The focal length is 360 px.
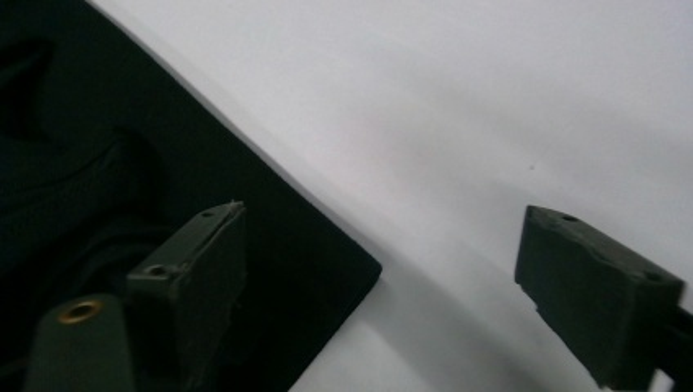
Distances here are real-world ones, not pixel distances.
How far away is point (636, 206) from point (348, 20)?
0.479 feet

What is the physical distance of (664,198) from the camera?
113 mm

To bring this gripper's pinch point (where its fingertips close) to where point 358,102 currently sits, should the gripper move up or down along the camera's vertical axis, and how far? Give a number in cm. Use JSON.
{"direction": "up", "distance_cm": 4.9}

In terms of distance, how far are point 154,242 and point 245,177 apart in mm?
44

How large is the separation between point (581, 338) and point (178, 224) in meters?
0.15

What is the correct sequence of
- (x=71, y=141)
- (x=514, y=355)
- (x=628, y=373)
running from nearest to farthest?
(x=628, y=373)
(x=514, y=355)
(x=71, y=141)

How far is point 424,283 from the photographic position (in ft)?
0.40

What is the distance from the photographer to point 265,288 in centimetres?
13.3

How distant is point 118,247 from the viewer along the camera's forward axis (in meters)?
0.14

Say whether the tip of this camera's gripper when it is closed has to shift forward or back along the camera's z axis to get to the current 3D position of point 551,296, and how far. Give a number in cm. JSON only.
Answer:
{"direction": "back", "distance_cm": 3.1}

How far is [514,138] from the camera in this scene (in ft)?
0.44

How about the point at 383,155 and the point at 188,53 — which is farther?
the point at 188,53

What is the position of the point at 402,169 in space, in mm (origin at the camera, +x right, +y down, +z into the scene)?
(22, -11, 141)

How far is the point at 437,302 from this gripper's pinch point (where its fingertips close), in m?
0.04

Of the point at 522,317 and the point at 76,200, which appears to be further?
the point at 76,200

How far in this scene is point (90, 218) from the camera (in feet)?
0.45

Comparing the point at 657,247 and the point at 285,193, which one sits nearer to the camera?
the point at 657,247

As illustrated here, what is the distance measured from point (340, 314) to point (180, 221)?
82 millimetres

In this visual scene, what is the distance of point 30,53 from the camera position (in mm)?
222

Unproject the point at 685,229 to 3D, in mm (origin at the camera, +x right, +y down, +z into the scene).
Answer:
(104, 10, 108)

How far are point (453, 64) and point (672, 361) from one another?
12.7cm

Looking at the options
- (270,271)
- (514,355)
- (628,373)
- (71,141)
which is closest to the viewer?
(628,373)

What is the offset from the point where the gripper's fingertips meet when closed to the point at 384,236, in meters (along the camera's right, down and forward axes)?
(0.006, 0.008, 0.020)

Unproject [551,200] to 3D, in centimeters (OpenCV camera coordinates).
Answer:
(7.1, 0.1, 12.2)

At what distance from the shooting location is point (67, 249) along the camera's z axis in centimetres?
13.7

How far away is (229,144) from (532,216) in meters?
0.13

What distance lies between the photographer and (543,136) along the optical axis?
132 mm
